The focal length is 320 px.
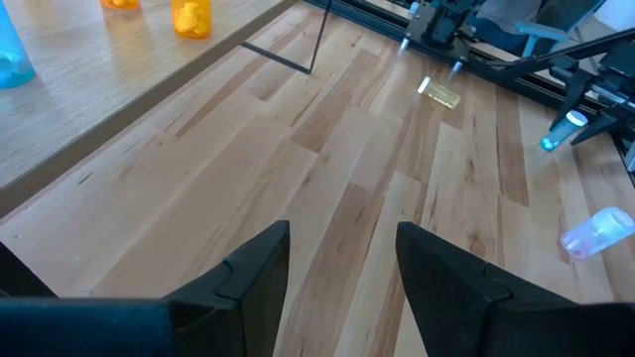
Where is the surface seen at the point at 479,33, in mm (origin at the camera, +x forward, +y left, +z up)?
(599, -301, 278)

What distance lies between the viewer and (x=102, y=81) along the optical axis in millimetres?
159

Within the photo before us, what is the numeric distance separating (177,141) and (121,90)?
187 mm

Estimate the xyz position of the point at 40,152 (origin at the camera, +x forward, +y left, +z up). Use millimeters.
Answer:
(126, 111, 11)

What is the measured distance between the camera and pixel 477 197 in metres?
0.40

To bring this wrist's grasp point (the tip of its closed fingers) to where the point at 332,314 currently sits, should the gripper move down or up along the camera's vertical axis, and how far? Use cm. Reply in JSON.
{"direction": "down", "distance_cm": 9.1}

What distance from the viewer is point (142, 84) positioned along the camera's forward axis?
0.16m

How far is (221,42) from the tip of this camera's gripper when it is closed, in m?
0.16

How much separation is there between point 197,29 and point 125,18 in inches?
1.79

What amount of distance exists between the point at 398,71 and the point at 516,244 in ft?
1.08

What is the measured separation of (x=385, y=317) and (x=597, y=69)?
512mm

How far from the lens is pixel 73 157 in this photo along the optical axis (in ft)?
0.45

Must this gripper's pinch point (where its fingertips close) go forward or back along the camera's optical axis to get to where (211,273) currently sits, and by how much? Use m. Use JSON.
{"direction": "back", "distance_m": 0.042}

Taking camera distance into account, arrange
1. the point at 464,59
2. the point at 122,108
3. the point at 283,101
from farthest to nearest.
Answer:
1. the point at 464,59
2. the point at 283,101
3. the point at 122,108

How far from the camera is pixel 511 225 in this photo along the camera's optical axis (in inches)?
15.00

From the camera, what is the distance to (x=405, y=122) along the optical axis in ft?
1.51

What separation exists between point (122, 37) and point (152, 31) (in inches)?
0.70

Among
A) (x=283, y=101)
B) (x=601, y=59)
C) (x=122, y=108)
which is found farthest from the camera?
(x=601, y=59)

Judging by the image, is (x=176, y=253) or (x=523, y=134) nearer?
(x=176, y=253)

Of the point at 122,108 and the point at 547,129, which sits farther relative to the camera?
the point at 547,129

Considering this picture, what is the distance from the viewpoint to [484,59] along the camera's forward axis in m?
0.62

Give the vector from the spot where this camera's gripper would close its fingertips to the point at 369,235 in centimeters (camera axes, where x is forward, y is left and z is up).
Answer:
(21.3, -4.0, -3.5)

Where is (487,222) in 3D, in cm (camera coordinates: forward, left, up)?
(37.4, -19.7, -4.9)

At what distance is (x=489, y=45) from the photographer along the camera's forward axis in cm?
66.2

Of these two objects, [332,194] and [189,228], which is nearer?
[189,228]

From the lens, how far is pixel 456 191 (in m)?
0.39

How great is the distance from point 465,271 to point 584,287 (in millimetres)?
390
